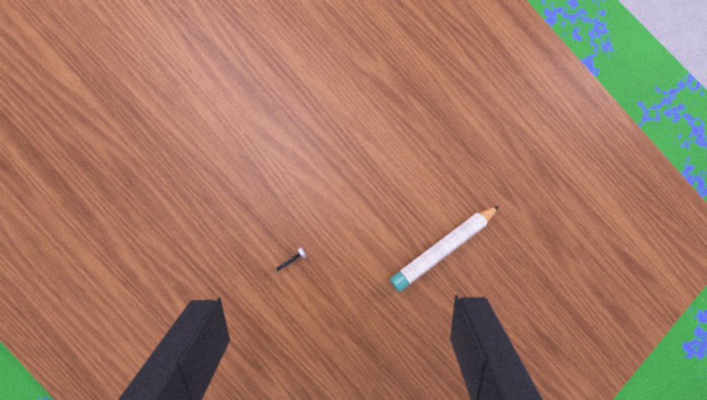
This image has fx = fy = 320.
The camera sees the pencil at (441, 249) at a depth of 0.202 meters.
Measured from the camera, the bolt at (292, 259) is 0.196 meters away.
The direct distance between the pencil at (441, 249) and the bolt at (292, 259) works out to 0.094 meters.
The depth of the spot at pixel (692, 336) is 0.229 meters.
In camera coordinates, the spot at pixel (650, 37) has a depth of 0.249 meters.
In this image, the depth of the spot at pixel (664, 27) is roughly 1.229 meters.
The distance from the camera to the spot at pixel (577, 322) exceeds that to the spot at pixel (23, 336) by 0.038 meters.
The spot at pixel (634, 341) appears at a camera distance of 0.221 meters.
